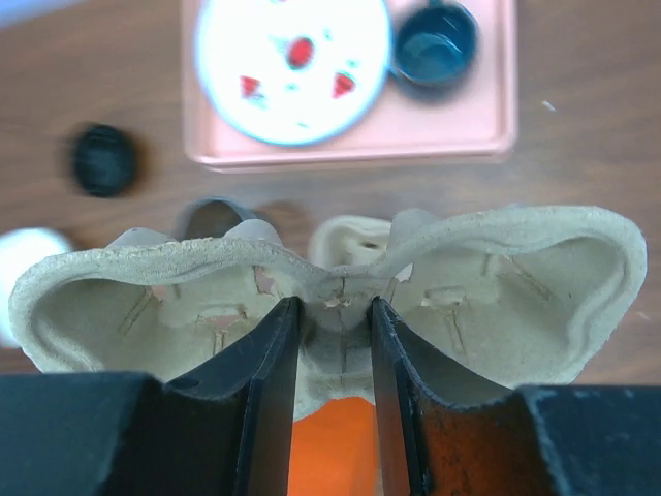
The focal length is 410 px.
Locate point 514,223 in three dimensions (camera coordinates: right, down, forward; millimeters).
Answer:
(55, -10, 126)

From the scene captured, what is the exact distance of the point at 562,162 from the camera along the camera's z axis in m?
0.430

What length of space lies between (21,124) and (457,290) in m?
0.661

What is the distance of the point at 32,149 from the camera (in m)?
0.564

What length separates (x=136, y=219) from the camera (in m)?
0.537

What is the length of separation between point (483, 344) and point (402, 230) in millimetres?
73

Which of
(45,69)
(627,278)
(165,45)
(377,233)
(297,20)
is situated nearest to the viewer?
(627,278)

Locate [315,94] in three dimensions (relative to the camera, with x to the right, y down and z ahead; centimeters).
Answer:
(-2.6, -17.8, 45.2)

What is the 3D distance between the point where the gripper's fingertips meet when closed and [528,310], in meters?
0.086

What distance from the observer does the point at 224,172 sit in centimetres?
50.7

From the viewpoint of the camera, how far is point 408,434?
6.3 centimetres

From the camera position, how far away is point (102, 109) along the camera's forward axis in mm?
538

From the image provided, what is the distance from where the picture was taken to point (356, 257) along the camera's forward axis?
437 mm

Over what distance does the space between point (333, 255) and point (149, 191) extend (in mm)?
277

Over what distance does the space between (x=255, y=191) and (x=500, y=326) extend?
0.384 meters

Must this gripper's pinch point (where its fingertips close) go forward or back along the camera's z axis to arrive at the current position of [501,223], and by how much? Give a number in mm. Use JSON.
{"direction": "back", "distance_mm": 23}

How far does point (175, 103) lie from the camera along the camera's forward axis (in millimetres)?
516

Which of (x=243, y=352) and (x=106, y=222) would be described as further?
(x=106, y=222)

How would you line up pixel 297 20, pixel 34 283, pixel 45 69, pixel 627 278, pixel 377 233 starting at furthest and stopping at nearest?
pixel 45 69 > pixel 297 20 > pixel 377 233 > pixel 627 278 > pixel 34 283

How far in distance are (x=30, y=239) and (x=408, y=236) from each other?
601mm

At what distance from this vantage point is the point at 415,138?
0.445 m

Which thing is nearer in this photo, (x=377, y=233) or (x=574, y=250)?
(x=574, y=250)

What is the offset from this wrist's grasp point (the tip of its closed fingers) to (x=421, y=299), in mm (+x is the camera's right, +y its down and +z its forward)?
(38, 2, 31)

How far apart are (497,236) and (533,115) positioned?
371mm

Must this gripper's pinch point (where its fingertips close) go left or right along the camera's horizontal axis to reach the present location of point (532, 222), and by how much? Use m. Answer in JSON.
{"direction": "right", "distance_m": 0.062}

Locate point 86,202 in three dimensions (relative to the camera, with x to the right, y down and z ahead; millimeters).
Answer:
(-346, -72, 552)
